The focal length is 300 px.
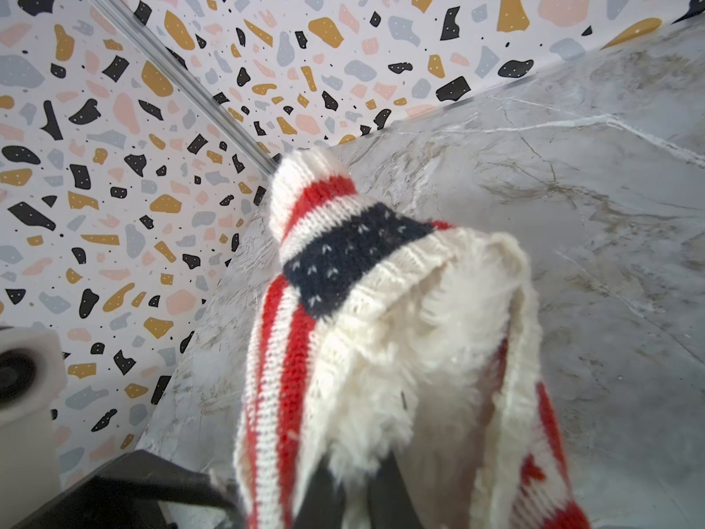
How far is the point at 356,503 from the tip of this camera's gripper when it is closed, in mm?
27

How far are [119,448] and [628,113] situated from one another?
0.958 meters

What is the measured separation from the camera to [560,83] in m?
0.400

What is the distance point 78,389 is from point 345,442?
0.720m

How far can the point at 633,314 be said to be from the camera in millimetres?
241

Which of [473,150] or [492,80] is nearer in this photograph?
[473,150]

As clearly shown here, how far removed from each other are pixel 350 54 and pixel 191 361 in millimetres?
625

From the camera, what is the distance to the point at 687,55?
1.046 ft

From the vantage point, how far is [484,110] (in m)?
0.460

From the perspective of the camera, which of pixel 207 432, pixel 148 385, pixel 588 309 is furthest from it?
pixel 148 385

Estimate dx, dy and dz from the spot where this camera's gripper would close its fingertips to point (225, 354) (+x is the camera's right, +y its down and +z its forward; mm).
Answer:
(-228, 102, 445)

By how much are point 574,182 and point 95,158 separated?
2.619 ft

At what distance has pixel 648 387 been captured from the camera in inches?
8.52

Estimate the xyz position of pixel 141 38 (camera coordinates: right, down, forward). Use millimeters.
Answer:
(-442, -445, 624)

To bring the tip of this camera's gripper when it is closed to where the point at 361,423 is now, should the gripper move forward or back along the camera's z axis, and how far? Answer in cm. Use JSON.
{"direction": "back", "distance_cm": 2.1}

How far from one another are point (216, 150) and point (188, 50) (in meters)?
0.201

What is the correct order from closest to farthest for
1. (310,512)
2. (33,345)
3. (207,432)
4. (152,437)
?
(310,512)
(33,345)
(207,432)
(152,437)

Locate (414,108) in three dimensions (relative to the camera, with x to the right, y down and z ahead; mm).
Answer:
(122, -288, 583)

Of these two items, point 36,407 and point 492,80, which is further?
point 492,80

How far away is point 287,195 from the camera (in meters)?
0.113

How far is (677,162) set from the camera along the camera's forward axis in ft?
0.901

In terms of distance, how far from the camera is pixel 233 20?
0.552m

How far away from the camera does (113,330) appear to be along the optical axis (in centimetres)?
59.6

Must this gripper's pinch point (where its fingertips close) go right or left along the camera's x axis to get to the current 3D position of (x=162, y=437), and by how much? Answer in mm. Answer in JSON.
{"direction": "left", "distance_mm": 332}

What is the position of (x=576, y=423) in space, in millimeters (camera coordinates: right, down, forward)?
(174, 115, 229)

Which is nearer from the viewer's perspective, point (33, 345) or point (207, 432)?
point (33, 345)
